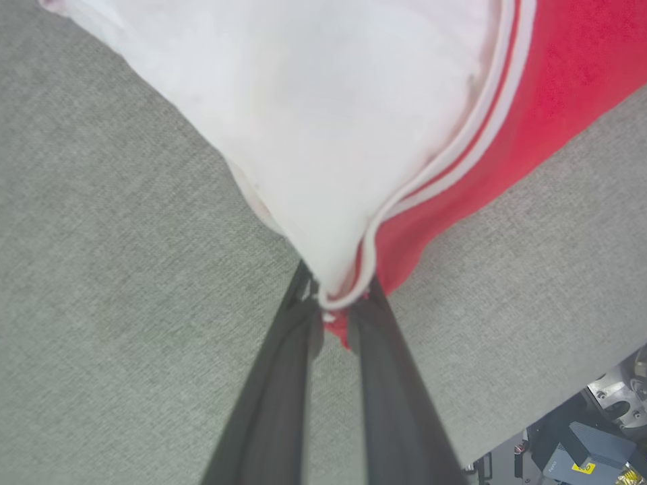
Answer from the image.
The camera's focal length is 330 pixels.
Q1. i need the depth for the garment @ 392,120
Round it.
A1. ~12 cm

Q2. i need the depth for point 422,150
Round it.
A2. ~13 cm

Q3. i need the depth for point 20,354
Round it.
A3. ~16 cm

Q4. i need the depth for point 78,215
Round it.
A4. ~14 cm

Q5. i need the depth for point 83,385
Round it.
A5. ~16 cm

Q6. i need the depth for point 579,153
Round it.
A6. ~12 cm

